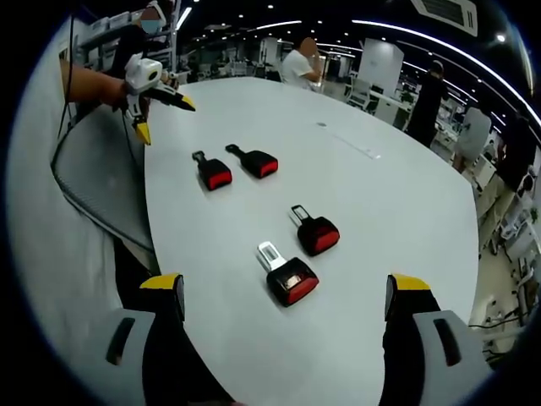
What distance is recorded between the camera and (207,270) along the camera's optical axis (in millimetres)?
222

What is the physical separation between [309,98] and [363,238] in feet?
3.473

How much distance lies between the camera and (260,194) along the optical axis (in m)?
0.344

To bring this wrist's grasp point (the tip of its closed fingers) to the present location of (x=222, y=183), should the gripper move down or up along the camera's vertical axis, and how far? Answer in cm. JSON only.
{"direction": "up", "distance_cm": 9.8}

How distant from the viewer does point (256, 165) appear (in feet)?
1.179

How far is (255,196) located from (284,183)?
0.248ft

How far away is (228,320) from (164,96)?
17.61 inches

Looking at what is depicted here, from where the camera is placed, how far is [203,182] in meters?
0.345

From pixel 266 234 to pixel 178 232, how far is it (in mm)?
144

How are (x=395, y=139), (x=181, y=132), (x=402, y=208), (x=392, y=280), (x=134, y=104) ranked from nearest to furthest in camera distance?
(x=392, y=280) < (x=134, y=104) < (x=402, y=208) < (x=181, y=132) < (x=395, y=139)

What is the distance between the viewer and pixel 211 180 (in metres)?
0.319

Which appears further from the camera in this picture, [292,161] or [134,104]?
[292,161]

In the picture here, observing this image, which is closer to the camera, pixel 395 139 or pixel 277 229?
pixel 277 229

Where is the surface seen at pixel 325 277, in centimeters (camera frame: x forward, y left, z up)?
(23.4, -7.2, -10.9)

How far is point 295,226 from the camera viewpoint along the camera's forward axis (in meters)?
0.297

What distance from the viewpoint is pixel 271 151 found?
0.470 metres

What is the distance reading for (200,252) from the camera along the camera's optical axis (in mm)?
240

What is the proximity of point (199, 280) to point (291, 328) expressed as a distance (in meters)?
0.135

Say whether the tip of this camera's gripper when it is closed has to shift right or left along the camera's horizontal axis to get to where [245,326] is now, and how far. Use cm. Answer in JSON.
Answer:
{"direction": "left", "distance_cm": 3.9}

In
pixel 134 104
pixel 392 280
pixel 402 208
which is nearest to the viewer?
pixel 392 280

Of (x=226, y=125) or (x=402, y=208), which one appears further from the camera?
(x=226, y=125)

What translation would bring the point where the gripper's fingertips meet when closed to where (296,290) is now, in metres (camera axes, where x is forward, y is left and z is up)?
(0.063, -0.020, -0.041)

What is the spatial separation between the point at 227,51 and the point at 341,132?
522.3cm

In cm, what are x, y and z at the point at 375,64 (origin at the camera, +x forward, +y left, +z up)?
(303.7, -258.9, 352.2)

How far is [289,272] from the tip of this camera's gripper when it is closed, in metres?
0.081

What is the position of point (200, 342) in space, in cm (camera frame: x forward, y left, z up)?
(14.9, 8.8, -16.6)

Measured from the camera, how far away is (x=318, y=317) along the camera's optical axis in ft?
0.624
